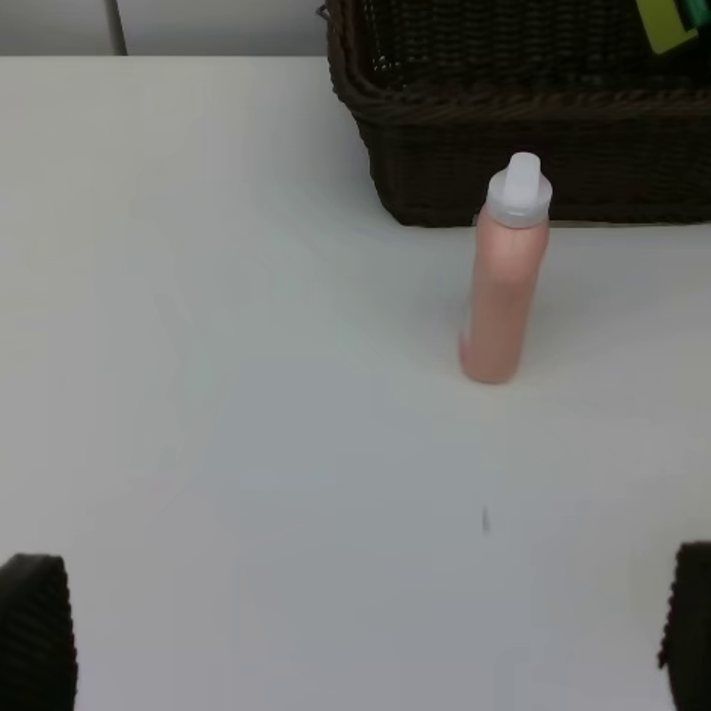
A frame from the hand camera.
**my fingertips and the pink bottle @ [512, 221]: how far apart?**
Something like 29.1 centimetres.

